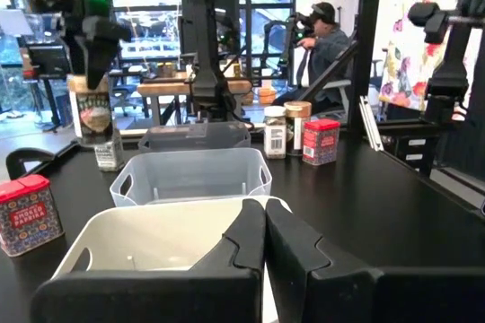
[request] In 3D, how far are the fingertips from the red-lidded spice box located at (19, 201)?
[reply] The fingertips are 0.370 metres from the red-lidded spice box located at (19, 201).
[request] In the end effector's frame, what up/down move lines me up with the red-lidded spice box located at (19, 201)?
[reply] The gripper's vertical error to the red-lidded spice box located at (19, 201), expressed in its own frame, is 0.109 metres down.
